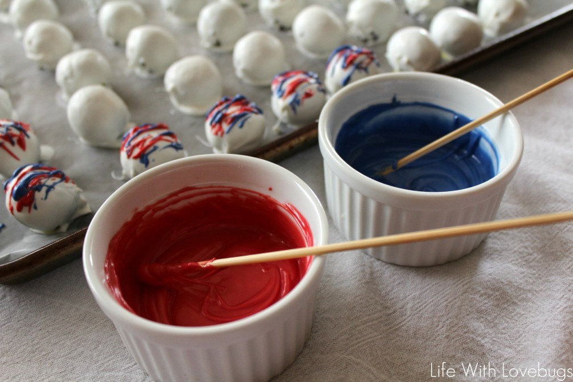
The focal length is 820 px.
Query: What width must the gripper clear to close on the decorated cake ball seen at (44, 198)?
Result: ~36 millimeters
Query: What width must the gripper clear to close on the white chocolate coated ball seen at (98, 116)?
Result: ~33 millimeters
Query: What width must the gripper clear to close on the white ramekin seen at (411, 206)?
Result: ~80 millimeters
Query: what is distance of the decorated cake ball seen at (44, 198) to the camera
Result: ~336 millimeters
